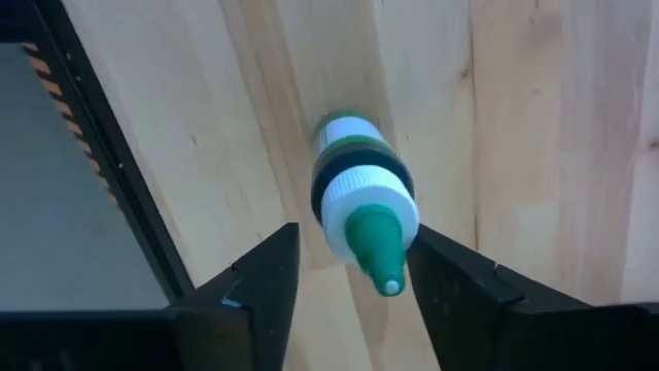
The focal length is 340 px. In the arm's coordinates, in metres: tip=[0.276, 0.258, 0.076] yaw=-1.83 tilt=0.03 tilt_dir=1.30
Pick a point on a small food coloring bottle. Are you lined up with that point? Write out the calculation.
Small food coloring bottle: at (362, 210)
Spot straight below the gripper: (352, 166)
Error right in the picture ~ -0.001 m
Error up in the picture ~ 0.020 m, after correcting for the viewing angle (in raw pixels, the point is below the landing spot)
Picture right, in the arm's axes = (cos(yaw), sin(yaw)) = (cos(-1.83), sin(-1.83)) = (-0.256, -0.967)
Picture up, in the arm's axes = (-sin(yaw), cos(yaw)) = (0.967, -0.256)
Move = error right * picture right + error up * picture up = -0.001 * (-0.256, -0.967) + 0.020 * (0.967, -0.256) = (0.020, -0.004) m
Target = tip + move = (0.276, 0.258) + (0.020, -0.004) = (0.296, 0.254) m
Distance to move = sqrt(0.020**2 + (-0.004)**2) = 0.02040 m
Lined up (within 0.02 m)? 0.02040 >= 0.02, so no
